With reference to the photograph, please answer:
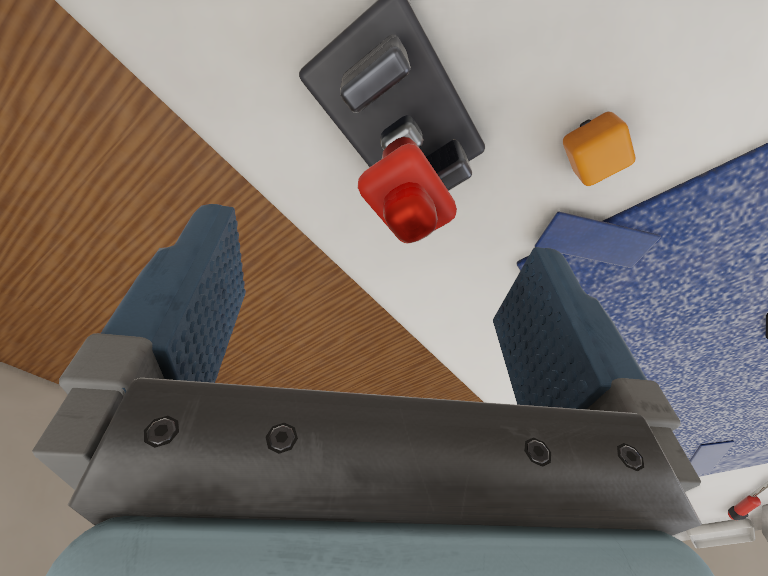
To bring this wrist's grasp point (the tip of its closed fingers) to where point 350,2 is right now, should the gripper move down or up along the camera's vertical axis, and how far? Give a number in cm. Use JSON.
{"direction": "up", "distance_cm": 12.3}

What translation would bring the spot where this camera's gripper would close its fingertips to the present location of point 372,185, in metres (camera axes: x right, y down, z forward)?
(-0.003, -0.029, -0.002)

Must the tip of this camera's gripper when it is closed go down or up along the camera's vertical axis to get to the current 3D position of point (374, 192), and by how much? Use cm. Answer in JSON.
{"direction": "up", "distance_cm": 2.7}

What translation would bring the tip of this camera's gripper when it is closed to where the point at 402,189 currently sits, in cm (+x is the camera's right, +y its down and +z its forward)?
(0.7, -2.7, -0.5)

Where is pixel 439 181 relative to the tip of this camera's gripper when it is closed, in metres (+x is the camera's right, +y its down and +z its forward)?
(0.020, -0.032, 0.002)

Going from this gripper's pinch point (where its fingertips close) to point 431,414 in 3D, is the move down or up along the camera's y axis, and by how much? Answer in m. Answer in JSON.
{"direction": "down", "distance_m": 0.028}

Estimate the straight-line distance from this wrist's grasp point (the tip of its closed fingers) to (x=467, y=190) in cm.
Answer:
13.2

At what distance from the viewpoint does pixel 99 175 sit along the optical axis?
40.12 inches

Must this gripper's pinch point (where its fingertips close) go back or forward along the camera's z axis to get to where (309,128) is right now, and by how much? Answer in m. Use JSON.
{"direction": "forward", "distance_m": 0.079}

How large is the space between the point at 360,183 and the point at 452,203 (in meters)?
0.034

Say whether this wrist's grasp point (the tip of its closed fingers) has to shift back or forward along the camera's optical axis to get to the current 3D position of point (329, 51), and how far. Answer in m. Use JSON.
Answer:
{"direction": "forward", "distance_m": 0.043}

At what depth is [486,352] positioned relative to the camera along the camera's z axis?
362 mm

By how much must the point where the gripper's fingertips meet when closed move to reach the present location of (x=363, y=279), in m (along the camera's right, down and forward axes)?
(-0.015, -0.001, 0.161)

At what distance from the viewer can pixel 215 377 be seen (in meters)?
0.109

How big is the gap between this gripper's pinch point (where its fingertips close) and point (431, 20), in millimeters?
129

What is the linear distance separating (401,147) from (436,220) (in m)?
0.027

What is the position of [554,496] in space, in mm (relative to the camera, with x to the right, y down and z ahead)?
(27, 33, 60)

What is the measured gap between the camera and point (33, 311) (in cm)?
139.0

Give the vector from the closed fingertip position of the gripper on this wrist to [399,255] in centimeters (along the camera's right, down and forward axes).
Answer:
(1.2, -1.8, 14.4)

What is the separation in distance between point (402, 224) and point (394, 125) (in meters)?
0.070
